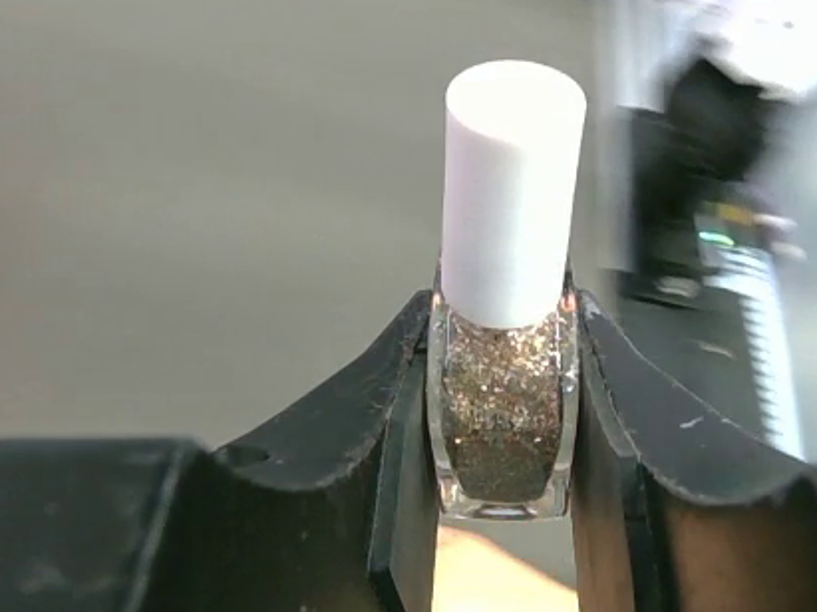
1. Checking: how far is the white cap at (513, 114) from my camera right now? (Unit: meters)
Approx. 0.080 meters.
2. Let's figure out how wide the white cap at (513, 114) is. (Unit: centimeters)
Approx. 1.5 centimeters.
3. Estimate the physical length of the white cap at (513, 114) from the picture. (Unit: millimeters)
Approx. 32 millimeters.
